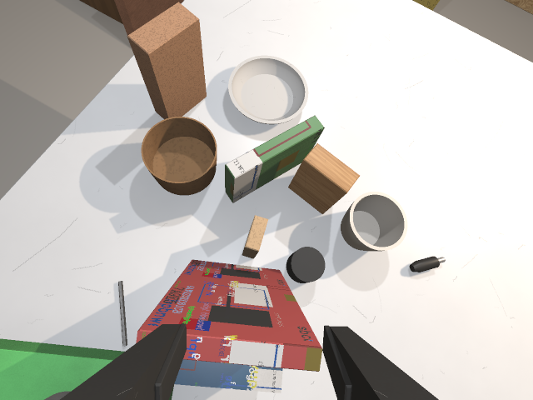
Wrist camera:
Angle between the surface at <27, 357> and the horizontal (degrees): 1
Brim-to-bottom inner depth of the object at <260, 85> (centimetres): 1.4
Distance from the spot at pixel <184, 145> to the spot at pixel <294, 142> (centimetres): 12.6
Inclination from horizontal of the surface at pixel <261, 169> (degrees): 90
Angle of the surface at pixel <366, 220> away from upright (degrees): 90
